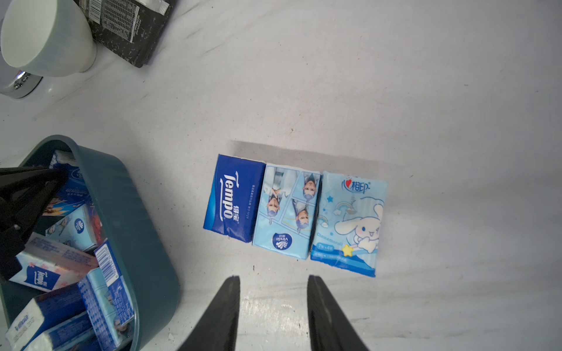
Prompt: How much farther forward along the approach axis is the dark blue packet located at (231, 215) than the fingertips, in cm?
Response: Roughly 8.9 centimeters ahead of the tips.

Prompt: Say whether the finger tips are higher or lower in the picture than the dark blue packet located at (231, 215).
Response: The finger tips are lower in the picture.

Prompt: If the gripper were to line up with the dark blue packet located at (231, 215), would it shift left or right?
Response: Easy: left.

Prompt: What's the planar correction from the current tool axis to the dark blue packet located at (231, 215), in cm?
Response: It's 4.1 centimeters to the left and 2.7 centimeters down in the gripper's frame.

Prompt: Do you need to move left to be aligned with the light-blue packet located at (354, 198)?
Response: no

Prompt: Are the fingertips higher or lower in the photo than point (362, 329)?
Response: In the photo, the fingertips appear higher than point (362, 329).

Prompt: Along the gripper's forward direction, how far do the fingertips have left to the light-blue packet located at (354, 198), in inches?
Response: Estimated 2.9 inches.

